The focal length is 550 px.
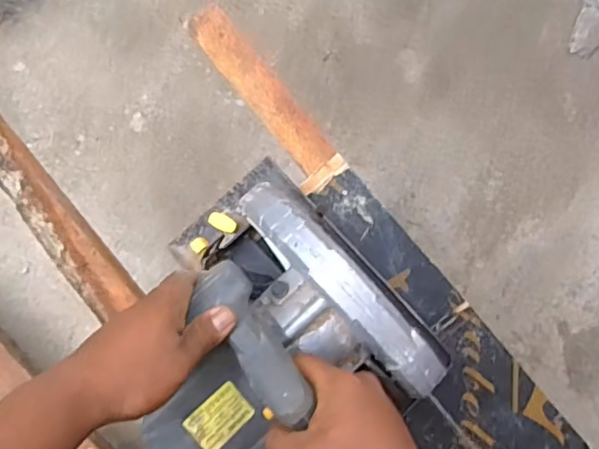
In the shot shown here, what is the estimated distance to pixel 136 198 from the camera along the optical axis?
0.81m

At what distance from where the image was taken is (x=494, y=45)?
838 millimetres

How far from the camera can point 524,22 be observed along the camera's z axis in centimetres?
84.3

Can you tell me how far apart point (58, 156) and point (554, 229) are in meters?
0.75

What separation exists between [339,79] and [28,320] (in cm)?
55.0

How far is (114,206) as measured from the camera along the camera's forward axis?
0.80 meters

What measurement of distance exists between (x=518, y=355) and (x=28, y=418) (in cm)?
69.9

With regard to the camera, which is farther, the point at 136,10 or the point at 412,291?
the point at 136,10

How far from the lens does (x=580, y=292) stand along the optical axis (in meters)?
0.84

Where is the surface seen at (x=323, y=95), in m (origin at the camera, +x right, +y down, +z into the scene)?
(0.038, -0.196, 0.821)

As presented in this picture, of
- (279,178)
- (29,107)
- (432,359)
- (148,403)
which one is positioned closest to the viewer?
(148,403)

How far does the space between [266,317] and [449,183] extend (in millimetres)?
448

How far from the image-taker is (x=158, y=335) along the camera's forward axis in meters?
0.39

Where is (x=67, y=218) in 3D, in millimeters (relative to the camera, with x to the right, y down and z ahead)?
(-232, -8, 581)

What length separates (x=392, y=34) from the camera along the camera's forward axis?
826 millimetres

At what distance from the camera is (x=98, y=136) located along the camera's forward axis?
0.80m

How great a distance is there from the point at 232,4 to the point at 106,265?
444 millimetres

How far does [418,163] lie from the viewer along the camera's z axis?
82.7 cm

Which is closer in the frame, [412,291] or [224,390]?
[224,390]

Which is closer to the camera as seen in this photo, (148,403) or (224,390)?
(148,403)

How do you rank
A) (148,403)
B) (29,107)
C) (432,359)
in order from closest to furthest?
(148,403) → (432,359) → (29,107)

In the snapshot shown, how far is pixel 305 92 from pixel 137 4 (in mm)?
277

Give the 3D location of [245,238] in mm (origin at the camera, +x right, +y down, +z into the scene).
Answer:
(-53, 12, 573)
